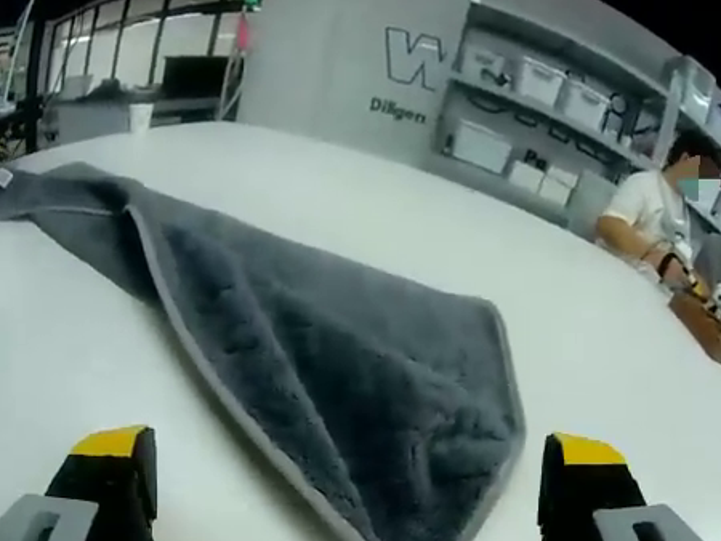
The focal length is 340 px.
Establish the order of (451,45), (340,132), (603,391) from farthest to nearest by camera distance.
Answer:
(340,132) > (451,45) > (603,391)

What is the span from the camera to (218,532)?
10.7 centimetres

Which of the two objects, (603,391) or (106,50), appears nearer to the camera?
(603,391)

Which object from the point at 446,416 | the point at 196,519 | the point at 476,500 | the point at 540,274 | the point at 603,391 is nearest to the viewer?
the point at 196,519

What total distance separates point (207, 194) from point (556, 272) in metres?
0.590

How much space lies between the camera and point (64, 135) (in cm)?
182.7

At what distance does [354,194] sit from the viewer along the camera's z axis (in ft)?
1.974

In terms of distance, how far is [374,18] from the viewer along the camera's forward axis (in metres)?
2.183

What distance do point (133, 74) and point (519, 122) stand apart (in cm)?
471.9

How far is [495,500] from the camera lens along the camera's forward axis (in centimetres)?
13.0

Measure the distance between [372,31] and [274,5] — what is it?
88.4 cm

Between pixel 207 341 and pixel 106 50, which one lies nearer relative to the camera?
pixel 207 341

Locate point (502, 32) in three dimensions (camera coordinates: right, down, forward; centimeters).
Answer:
(109.2, -178.8, 192.7)

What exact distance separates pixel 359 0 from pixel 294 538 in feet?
10.053

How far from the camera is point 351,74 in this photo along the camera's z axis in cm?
243.3

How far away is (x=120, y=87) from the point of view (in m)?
1.972

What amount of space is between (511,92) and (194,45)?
139.51 inches

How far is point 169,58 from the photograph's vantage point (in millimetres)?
2921

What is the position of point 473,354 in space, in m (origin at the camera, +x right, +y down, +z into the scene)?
(0.091, 0.066, 0.255)

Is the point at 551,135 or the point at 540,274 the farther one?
the point at 551,135

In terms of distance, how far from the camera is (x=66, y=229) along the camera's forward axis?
10.09 inches

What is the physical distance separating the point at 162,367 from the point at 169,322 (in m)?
0.044

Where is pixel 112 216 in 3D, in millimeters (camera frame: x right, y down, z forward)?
(-267, -62, 295)
